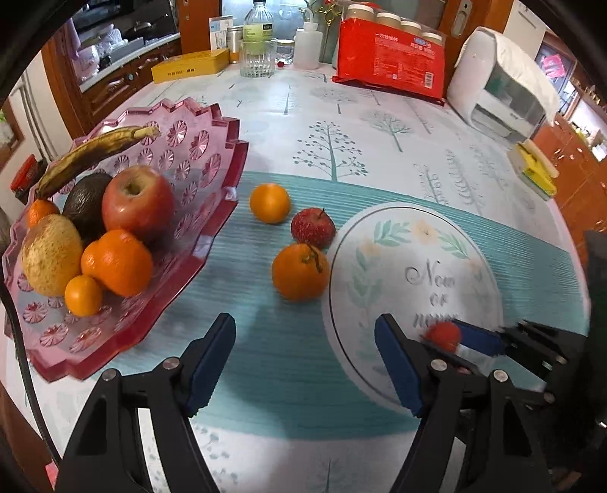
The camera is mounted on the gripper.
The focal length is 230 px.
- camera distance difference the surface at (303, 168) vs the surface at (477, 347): 11 cm.
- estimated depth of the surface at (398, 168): 26 cm.
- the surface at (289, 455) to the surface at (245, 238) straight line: 17 cm.
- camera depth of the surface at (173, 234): 16 cm.
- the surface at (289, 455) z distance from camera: 12 cm.
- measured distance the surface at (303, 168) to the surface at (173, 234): 15 cm.
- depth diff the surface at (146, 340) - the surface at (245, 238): -5 cm.
